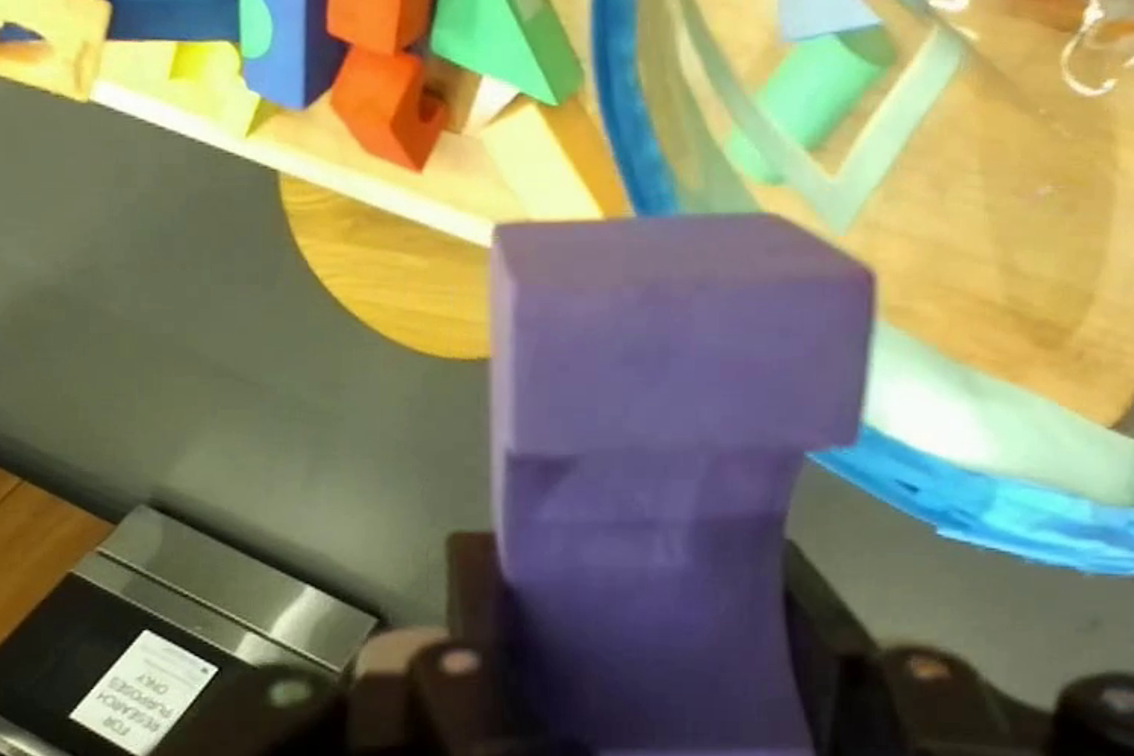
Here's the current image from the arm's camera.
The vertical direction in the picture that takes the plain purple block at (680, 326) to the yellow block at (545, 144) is up.
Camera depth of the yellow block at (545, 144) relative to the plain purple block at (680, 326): farther.
